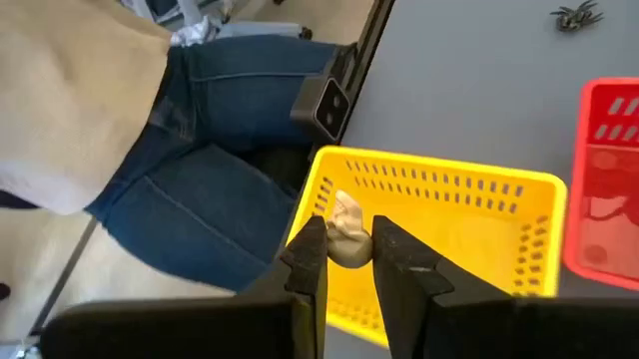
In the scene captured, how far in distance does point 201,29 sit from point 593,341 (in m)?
1.765

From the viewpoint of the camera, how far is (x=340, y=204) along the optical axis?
0.108 m

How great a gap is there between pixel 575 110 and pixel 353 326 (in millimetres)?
216

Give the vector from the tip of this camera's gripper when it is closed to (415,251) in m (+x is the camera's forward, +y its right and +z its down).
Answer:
(-0.033, 0.012, -0.002)

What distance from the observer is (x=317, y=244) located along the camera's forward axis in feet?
0.264

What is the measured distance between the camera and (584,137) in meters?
0.172

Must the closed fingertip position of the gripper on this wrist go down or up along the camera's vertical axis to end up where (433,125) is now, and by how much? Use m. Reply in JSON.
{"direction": "up", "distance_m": 0.065}

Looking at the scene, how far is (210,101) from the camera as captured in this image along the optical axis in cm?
39.1

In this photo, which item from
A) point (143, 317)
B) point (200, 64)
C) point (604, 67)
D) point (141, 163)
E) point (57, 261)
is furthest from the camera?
point (57, 261)

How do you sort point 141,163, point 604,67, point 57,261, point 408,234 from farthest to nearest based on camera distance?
point 57,261 > point 141,163 > point 604,67 > point 408,234

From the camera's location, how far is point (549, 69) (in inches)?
9.72

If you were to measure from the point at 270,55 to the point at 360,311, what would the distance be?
0.296m

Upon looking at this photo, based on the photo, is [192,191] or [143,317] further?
[192,191]

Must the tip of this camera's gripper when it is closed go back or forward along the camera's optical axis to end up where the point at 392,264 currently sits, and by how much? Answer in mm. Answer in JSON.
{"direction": "back", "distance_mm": 30}

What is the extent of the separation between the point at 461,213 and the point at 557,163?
0.073m

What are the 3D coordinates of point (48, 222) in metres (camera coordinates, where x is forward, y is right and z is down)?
(1.912, -1.613, 0.252)

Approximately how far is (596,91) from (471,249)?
118mm

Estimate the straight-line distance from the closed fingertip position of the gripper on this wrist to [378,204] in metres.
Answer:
0.156

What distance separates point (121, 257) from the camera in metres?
1.521

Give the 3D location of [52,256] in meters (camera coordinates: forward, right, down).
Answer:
(1.785, -1.483, 0.424)

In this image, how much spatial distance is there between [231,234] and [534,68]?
0.319 m

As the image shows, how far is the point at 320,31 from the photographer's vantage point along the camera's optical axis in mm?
1447

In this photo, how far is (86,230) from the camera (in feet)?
5.703

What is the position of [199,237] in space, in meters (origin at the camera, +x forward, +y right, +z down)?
(0.357, -0.132, 0.063)

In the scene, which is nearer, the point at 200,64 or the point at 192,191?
the point at 192,191

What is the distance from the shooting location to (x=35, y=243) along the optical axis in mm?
1894
